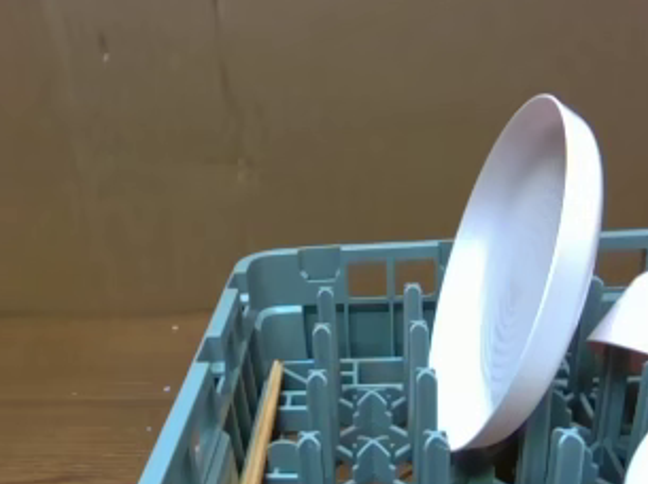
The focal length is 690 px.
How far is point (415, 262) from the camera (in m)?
0.474
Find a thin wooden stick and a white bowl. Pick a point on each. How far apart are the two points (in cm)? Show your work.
Thin wooden stick: pixel (256, 461), depth: about 38.4 cm
White bowl: pixel (523, 251), depth: about 38.0 cm
Difference across the image: about 18.8 cm
Depth difference = 38.4 - 38.0 = 0.4 cm
Straight-line distance = sqrt(difference across the image^2 + depth difference^2) = sqrt(18.8^2 + 0.4^2) = 18.8 cm
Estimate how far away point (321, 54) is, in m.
0.545
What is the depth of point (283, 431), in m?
0.450
